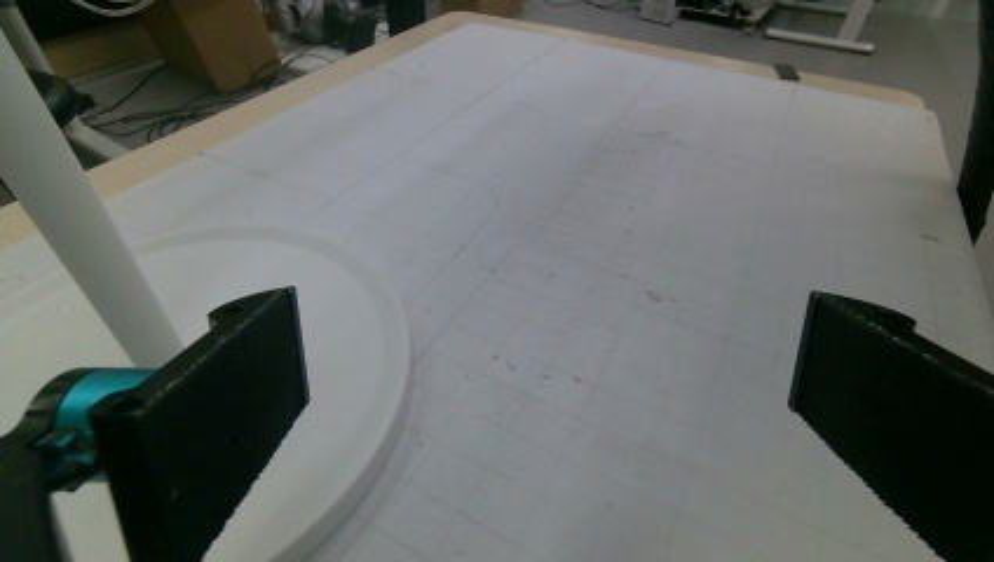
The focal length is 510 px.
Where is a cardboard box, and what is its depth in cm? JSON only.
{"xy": [209, 33], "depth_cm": 167.4}
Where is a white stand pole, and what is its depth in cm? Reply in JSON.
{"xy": [43, 174], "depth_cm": 15.0}
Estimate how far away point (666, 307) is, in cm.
27.2
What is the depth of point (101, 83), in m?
1.854
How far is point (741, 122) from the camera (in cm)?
44.8
